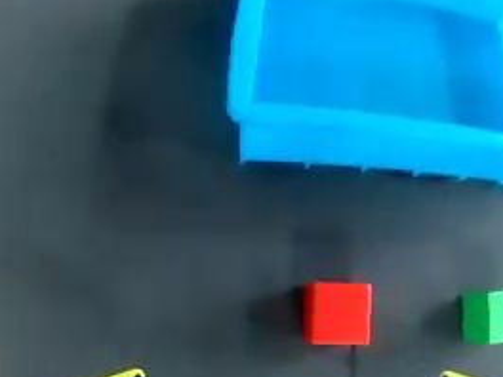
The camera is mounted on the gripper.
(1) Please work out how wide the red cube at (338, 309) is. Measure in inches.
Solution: 1.3in
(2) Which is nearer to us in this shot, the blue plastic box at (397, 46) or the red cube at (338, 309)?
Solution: the red cube
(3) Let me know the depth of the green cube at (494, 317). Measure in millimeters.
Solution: 202mm
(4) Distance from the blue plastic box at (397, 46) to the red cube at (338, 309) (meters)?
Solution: 0.190m
